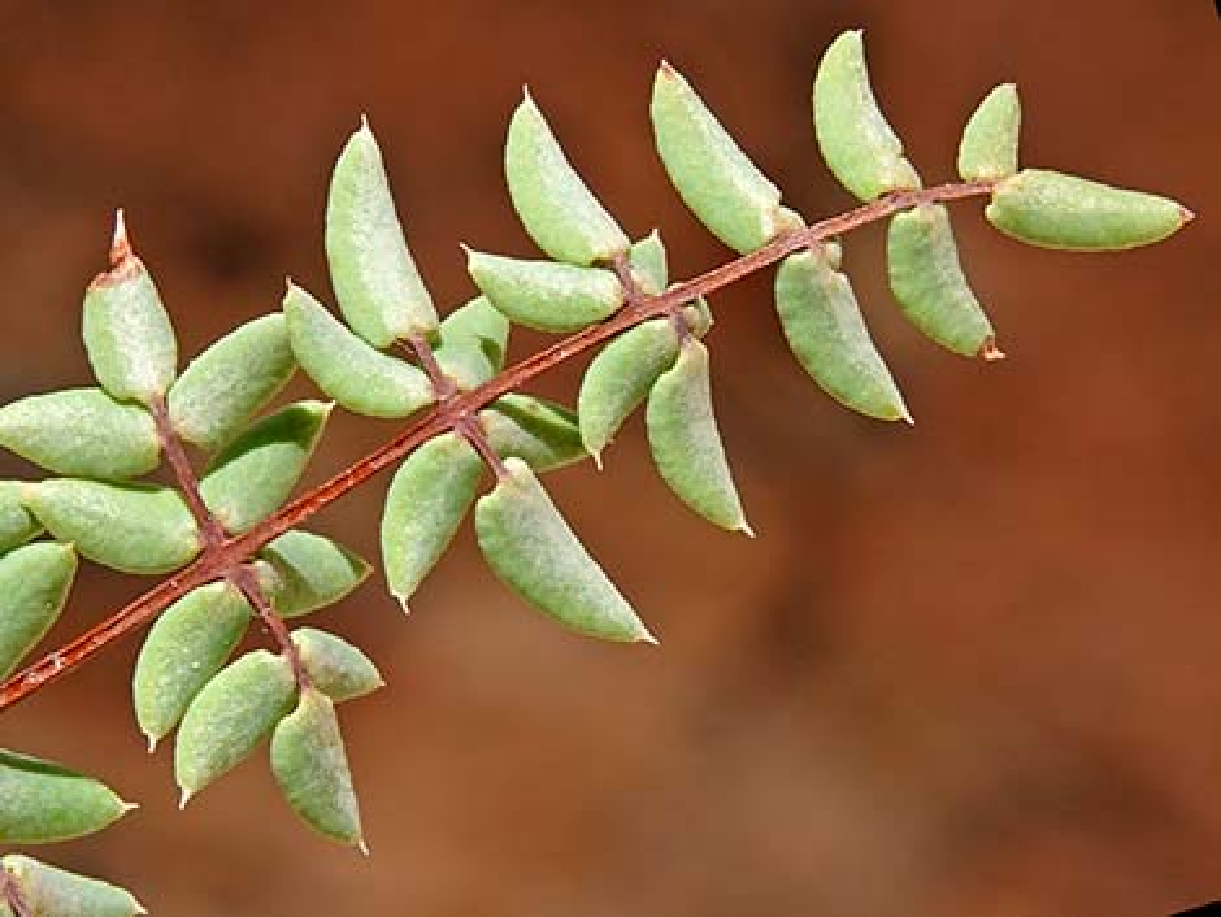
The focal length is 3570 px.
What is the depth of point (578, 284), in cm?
16.5
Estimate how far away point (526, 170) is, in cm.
17.1
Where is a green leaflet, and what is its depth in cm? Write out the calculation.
Location: (372, 250)
Endpoints: (352, 136), (393, 341)
Apparent span = √((393 - 352)² + (341 - 136)²) = 209 px
Physical span ≈ 1.0 cm
Depth = focal length × physical span / apparent span = 3570 × 1.0 / 209 = 17.1 cm
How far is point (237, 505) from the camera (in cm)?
16.8
